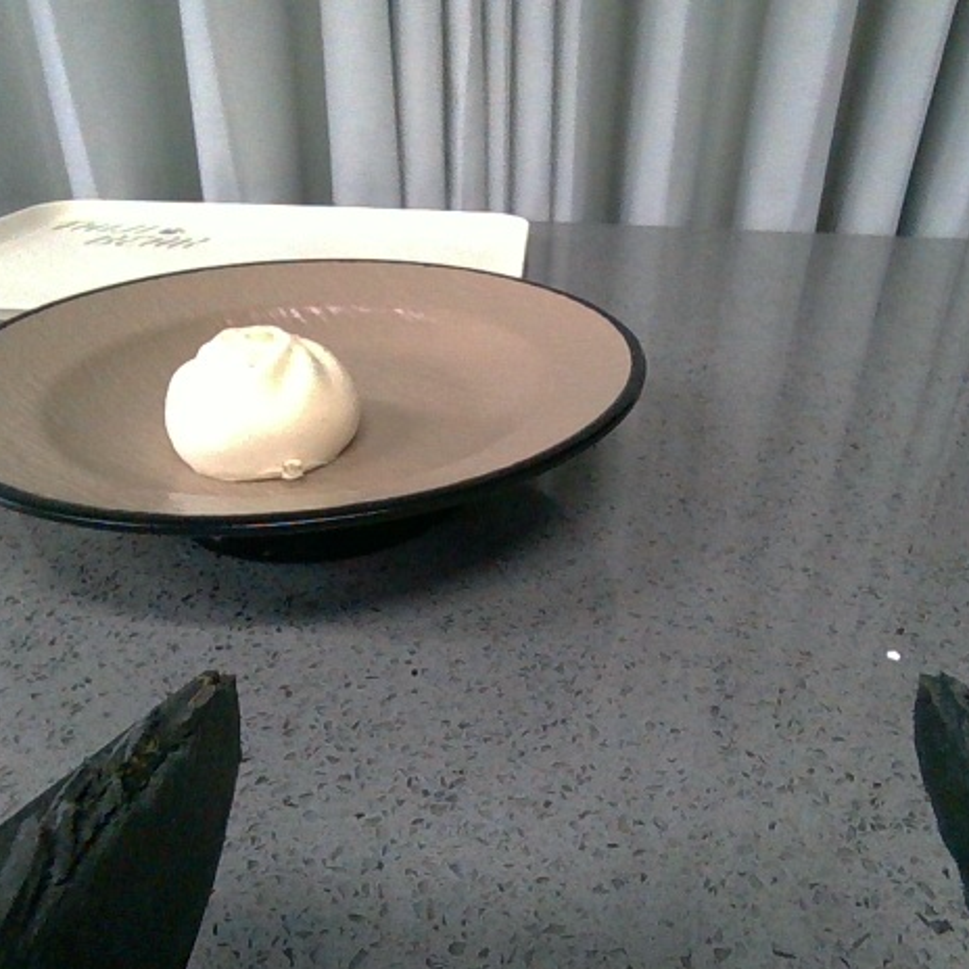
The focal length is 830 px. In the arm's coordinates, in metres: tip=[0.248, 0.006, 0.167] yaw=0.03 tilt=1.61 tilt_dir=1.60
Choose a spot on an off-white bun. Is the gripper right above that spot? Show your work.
Off-white bun: pixel (262, 406)
Spot straight below the gripper: below the picture
Offset right in the picture ≈ -0.073 m
Offset up in the picture ≈ 0.144 m
Picture right, in the arm's axes = (cos(yaw), sin(yaw)) = (cos(0.03), sin(0.03)) = (1.000, 0.030)
Picture up, in the arm's axes = (-sin(yaw), cos(yaw)) = (-0.030, 1.000)
Move = offset right · picture right + offset up · picture up = -0.073 · (1.000, 0.030) + 0.144 · (-0.030, 1.000) = (-0.077, 0.142) m
New position = tip + move = (0.248, 0.006) + (-0.077, 0.142) = (0.171, 0.148) m
Distance to move = √((-0.077)² + 0.142²) = 0.162 m
Lined up (within 0.02 m)? 0.162 ≥ 0.02, so no
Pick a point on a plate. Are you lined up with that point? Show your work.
Plate: pixel (487, 376)
Spot straight below the gripper: below the picture
Offset right in the picture ≈ -0.009 m
Offset up in the picture ≈ 0.221 m
Picture right, in the arm's axes = (cos(yaw), sin(yaw)) = (cos(0.03), sin(0.03)) = (1.000, 0.030)
Picture up, in the arm's axes = (-sin(yaw), cos(yaw)) = (-0.030, 1.000)
Move = offset right · picture right + offset up · picture up = -0.009 · (1.000, 0.030) + 0.221 · (-0.030, 1.000) = (-0.016, 0.221) m
New position = tip + move = (0.248, 0.006) + (-0.016, 0.221) = (0.232, 0.227) m
Distance to move = √((-0.016)² + 0.221²) = 0.222 m
Lined up (within 0.02 m)? 0.222 ≥ 0.02, so no
